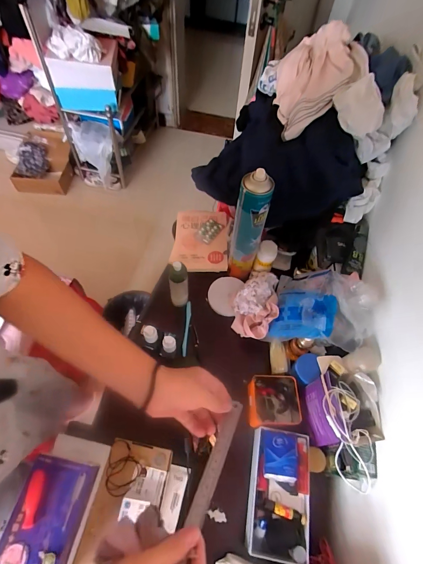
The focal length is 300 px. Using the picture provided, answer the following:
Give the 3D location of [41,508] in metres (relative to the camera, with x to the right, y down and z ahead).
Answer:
(-0.245, 0.326, 0.438)

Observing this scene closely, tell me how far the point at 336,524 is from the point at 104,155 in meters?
1.910

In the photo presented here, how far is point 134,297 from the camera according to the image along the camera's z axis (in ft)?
4.220

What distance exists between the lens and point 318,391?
0.566 m

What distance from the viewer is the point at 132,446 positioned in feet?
1.809

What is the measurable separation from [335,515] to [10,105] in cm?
268.3

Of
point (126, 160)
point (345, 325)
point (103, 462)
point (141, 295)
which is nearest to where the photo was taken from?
point (103, 462)

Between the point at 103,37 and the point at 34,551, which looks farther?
the point at 103,37

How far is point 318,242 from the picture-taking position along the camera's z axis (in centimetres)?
72.6

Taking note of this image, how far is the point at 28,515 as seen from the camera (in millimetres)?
432

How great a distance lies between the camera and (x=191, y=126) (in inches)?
93.47

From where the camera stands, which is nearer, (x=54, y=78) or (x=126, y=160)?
(x=54, y=78)

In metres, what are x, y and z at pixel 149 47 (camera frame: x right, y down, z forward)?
(-0.347, -1.324, 1.717)

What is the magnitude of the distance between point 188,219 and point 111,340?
0.587 m

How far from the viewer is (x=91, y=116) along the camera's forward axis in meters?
1.667

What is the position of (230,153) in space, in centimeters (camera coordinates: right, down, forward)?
(5.1, -34.4, 81.7)

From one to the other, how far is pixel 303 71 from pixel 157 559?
858 mm

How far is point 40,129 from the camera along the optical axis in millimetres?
2042

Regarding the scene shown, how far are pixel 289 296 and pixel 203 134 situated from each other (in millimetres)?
2083

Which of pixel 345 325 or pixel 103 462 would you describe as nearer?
pixel 103 462

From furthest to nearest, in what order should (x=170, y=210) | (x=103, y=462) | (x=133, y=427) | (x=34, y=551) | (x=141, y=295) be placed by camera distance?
(x=170, y=210)
(x=141, y=295)
(x=133, y=427)
(x=103, y=462)
(x=34, y=551)

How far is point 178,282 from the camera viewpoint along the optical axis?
26.41 inches

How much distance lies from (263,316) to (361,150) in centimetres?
40.6
